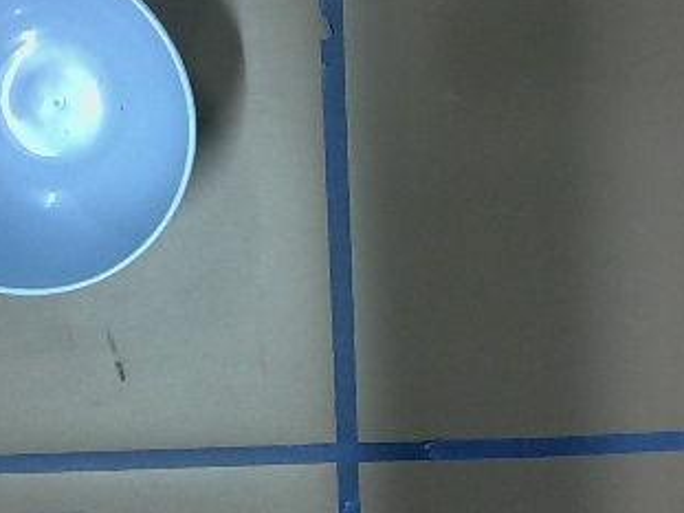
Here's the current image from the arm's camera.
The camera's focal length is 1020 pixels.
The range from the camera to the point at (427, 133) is 43.8cm.
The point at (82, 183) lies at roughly 43.7cm from the camera.
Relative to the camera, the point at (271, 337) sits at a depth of 46.8cm.
